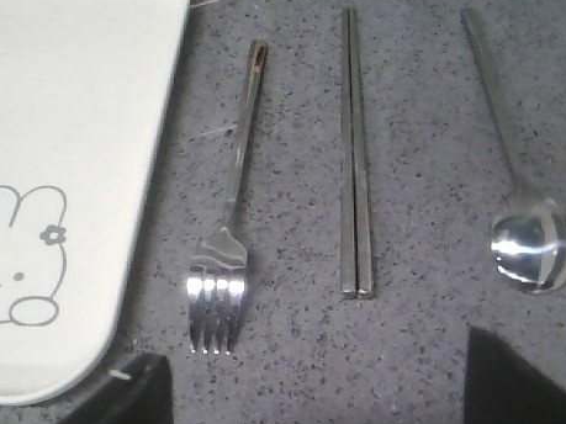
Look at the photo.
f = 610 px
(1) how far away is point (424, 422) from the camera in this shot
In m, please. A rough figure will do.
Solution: Around 0.23m.
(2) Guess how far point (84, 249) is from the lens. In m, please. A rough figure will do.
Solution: That's 0.28m.
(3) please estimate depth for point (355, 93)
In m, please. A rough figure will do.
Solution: Looks like 0.33m.
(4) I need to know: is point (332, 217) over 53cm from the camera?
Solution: No.
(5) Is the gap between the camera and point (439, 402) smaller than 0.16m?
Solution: No.
